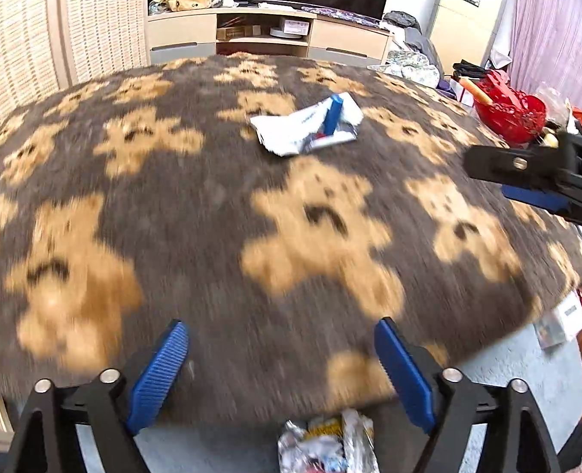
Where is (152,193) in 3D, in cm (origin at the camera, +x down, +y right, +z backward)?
(-3.2, -9.8, -16.9)

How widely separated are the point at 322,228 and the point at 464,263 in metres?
0.116

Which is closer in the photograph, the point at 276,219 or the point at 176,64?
the point at 276,219

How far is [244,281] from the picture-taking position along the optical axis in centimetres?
13.9

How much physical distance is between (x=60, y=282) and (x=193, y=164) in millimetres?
132

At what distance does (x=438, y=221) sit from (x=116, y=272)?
0.771ft

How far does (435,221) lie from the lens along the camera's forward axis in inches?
7.62

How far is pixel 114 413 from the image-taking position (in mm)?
48

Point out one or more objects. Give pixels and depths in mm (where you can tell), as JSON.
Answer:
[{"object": "red basket", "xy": [510, 111]}, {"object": "blue tube", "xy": [333, 114], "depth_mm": 212}, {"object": "crumpled white wrapper", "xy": [304, 130], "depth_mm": 213}]

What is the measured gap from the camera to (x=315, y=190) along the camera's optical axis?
0.626ft

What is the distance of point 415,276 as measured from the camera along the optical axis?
0.516 feet

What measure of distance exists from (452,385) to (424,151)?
10.69 inches

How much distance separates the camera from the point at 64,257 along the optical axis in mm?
126

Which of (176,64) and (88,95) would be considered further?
(176,64)

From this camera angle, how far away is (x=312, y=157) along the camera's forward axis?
0.218 m

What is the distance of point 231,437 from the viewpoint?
3.65 inches

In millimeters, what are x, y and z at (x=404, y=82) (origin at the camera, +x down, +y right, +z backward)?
(-350, 258, -483)

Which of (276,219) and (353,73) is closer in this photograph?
(276,219)
